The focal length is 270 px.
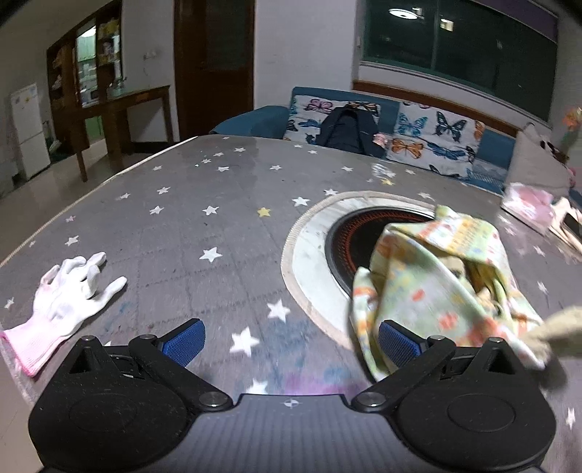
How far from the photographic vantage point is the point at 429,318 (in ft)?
0.49

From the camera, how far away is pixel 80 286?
20.8cm

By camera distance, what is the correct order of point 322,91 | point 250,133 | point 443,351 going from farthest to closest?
point 322,91, point 250,133, point 443,351

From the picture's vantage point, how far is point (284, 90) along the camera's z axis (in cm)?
182.2

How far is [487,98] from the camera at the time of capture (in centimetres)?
165.8

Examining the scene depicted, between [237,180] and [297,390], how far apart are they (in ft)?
1.17

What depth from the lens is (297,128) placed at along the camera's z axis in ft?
5.28

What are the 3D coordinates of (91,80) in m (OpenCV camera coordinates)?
(-3.229, -2.805, 2.715)

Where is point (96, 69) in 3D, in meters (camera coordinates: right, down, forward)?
(-2.418, -2.302, 2.049)

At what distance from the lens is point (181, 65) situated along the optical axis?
1.88 meters

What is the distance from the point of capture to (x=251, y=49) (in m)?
1.67

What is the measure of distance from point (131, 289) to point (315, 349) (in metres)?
0.19

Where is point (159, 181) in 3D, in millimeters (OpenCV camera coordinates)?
(-246, -137, 442)

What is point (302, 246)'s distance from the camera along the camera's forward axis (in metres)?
0.31

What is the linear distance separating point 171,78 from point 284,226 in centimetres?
260.8

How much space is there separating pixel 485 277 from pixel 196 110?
2.76 metres

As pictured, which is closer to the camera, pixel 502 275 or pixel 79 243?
pixel 502 275

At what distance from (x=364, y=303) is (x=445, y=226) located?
17.4cm

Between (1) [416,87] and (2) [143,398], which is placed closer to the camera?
(2) [143,398]

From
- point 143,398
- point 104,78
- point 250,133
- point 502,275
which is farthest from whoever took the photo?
point 104,78

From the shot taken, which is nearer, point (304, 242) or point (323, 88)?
point (304, 242)

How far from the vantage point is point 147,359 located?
0.250 feet

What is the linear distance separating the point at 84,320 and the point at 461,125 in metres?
1.96
